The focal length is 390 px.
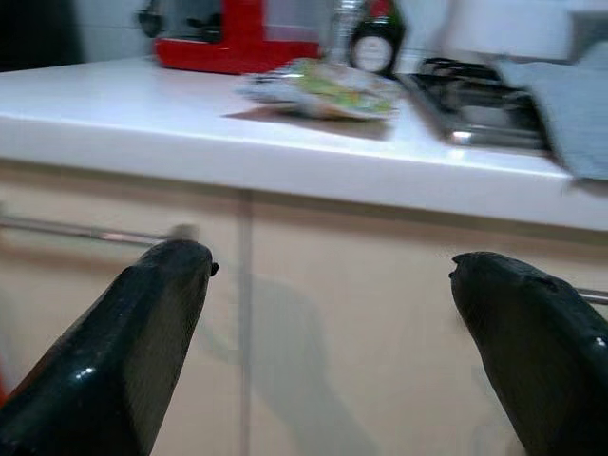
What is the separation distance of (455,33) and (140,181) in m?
0.50

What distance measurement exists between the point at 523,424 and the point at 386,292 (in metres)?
0.25

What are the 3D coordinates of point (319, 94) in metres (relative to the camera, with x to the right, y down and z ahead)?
(0.011, -0.102, 0.301)

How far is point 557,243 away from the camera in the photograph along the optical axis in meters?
0.28

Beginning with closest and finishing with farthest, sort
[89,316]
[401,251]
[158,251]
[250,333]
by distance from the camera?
[89,316]
[158,251]
[401,251]
[250,333]

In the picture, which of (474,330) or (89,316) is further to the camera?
(474,330)

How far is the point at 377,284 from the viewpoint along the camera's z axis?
1.043ft

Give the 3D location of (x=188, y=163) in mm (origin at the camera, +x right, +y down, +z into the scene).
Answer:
(-86, -44, 282)

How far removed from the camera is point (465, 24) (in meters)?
0.54

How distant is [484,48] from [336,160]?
1.287 feet

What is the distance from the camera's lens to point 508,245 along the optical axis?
0.28 metres

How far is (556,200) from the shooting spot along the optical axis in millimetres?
254

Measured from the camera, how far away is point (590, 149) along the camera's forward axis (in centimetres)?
25.5

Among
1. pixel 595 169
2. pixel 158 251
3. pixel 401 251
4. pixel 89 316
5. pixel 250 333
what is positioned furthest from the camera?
pixel 250 333

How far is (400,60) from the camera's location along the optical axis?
2.279 feet

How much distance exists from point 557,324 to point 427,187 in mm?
206

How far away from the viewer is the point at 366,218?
0.956 ft

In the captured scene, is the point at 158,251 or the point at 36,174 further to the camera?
the point at 36,174

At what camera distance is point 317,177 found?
0.892 feet

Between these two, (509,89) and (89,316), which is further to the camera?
(509,89)

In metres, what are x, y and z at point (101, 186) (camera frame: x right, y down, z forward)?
(-0.165, -0.030, 0.309)

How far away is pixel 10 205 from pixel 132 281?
343 mm

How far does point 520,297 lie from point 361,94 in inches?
10.94
